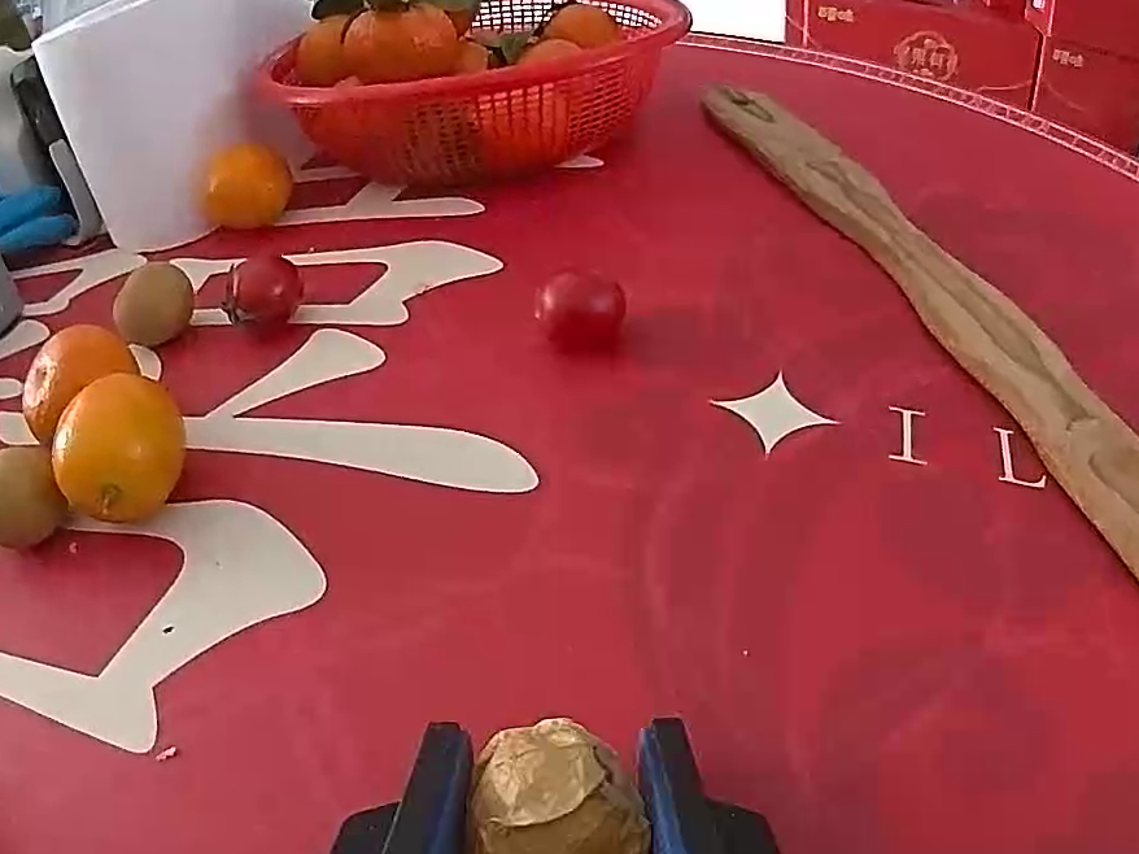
1. Does a push to the left in the image carry the orange seen at [118, 451] away from or toward the cherry tomato seen at [580, 309]?
Away from
2. If your gaze crosses the photo side to side and lands on the orange seen at [118, 451] earlier than the cherry tomato seen at [580, 309], which edge is it heading toward, right or left?
Right
3. Reading the image line by line, starting at the top like a page of text, which of the paper towel roll seen at [147, 81] or the cherry tomato seen at [580, 309] comes later?
The cherry tomato
